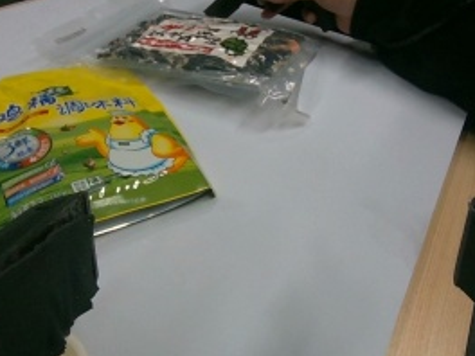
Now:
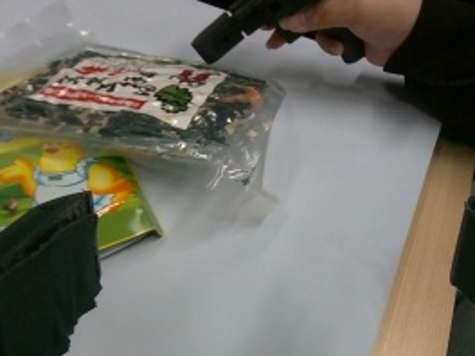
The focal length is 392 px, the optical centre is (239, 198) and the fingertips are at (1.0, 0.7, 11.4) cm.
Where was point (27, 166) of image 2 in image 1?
[100, 134]
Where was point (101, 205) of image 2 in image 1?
[164, 167]
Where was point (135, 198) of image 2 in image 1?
[191, 163]
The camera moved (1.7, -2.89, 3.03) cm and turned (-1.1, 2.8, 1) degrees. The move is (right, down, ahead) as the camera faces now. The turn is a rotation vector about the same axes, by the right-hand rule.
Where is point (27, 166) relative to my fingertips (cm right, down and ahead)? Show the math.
Same point in image 1: (100, 134)
Lens distortion: small
Corrected for the turn = (100, 134) rotated by (1.1, -2.8, -1) degrees = (76, 128)
Shift in x = 76 - 27 = 49 px
Pixels from centre = 76 - 239 = -163 px
Depth = (focal length × move right - pixels from centre × move ahead) / shift = (392 × 1.7 - (-163) × 3.03) / 49 = (666.4 - (-493.89)) / 49 = 1160.29 / 49 = 23.7 cm
Right of the camera = (x - centre x) × depth / focal length = (27 - 239) × 23.7 / 392 = -12.8 cm
Down from the camera = (y - centre y) × depth / focal length = (166 - 198) × 23.7 / 392 = -1.9 cm
Offset = (right, down, depth) - fingertips = (-12.8, -1.9, 23.7) - (1.0, 0.7, 11.4) = (-13.8, -2.6, 12.3) cm
Would the fingertips close on that exact spot? no
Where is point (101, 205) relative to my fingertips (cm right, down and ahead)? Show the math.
Same point in image 1: (164, 167)
Lens distortion: small
Corrected for the turn = (164, 167) rotated by (1.1, -2.8, -1) degrees = (143, 161)
Shift in y = 161 - 205 = -44 px
Pixels from centre = 161 - 198 = -37 px
Depth = (focal length × move down - pixels from centre × move ahead) / shift = (392 × (-2.89) - (-37) × 3.03) / (-44) = (-1132.88 - (-112.11)) / (-44) = -1020.77 / (-44) = 23.2 cm
Right of the camera = (x - centre x) × depth / focal length = (101 - 239) × 23.2 / 392 = -8.2 cm
Down from the camera = (y - centre y) × depth / focal length = (205 - 198) × 23.2 / 392 = 0.4 cm
Offset = (right, down, depth) - fingertips = (-8.2, 0.4, 23.2) - (1.0, 0.7, 11.4) = (-9.2, -0.3, 11.8) cm
Would the fingertips close on that exact spot? no
